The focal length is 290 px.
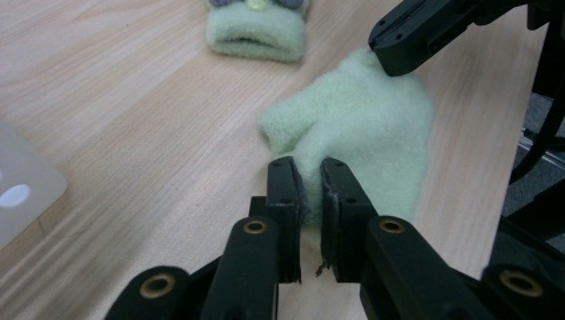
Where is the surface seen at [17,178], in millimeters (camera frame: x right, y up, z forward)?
(-88, -6, 96)

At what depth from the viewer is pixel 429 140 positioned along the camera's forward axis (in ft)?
0.552

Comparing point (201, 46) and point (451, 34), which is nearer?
point (451, 34)

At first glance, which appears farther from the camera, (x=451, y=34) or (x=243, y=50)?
(x=243, y=50)

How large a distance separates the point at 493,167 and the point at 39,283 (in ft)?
0.740

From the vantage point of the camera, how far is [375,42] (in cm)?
14.7

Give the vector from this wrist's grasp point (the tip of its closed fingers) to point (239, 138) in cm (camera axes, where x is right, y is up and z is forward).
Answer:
(-3.2, 1.9, 3.6)

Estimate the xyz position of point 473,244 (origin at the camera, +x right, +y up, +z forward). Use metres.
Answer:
(0.095, -0.042, 0.143)

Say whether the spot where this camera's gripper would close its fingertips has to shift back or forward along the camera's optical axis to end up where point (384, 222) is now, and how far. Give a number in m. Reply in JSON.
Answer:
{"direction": "back", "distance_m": 0.051}

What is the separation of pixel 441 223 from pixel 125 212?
0.491 feet

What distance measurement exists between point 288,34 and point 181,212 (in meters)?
0.115

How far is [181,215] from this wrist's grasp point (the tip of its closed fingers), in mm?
58

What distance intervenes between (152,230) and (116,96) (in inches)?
2.96

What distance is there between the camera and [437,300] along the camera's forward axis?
0.143ft

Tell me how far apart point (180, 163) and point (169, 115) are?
0.029m

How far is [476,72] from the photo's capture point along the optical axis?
0.203 meters

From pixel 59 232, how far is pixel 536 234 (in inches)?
19.26

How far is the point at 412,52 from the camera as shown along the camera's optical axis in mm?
136

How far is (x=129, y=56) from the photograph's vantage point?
16.3 centimetres

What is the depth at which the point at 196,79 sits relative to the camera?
0.534ft

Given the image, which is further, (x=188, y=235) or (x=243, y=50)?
(x=243, y=50)

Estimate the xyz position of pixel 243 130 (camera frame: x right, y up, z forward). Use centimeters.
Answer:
(-2.1, 1.6, 15.2)

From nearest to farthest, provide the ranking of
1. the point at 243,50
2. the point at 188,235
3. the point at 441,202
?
the point at 188,235 → the point at 441,202 → the point at 243,50

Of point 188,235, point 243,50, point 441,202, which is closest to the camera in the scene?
point 188,235

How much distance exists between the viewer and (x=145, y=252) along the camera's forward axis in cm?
11.8

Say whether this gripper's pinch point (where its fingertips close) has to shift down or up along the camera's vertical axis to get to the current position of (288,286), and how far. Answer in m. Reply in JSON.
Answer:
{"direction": "down", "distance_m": 0.045}

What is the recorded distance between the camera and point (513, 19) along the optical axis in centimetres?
24.0
